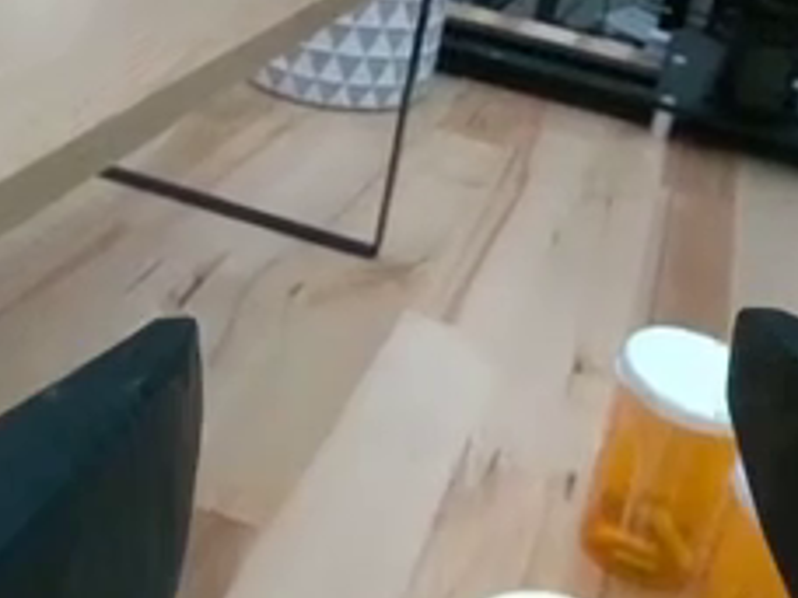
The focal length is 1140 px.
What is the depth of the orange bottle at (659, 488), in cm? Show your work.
Actual span: about 7.6 cm
Edges: (640, 580), (693, 334)
Span in pixels = sqrt((693 - 640)^2 + (580 - 334)^2) = 252 px
Depth = focal length * actual span / span in pixels = 1140 * 7.6 / 252 = 34.4 cm
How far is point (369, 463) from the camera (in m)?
0.375
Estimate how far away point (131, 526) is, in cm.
8.3
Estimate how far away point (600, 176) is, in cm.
64.6
